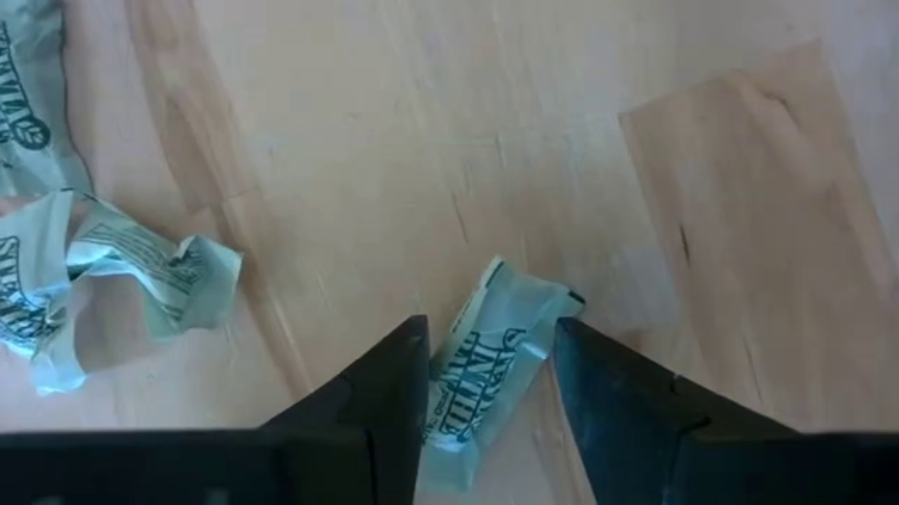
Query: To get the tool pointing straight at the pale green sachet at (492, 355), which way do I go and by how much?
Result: 0.001 meters left; 0.002 meters down
